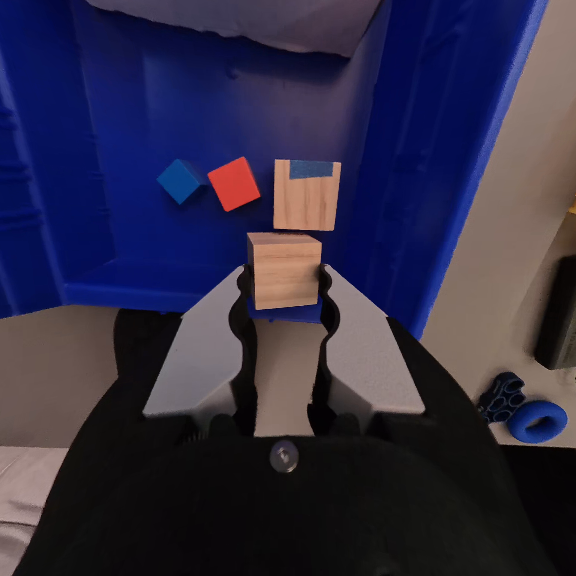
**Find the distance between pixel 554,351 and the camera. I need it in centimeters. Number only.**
26.1

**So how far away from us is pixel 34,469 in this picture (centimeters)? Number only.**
33.1

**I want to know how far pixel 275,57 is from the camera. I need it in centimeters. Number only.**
14.8

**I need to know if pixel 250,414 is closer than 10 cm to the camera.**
No.

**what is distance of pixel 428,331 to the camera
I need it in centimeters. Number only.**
23.5

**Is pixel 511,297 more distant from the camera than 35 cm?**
No.

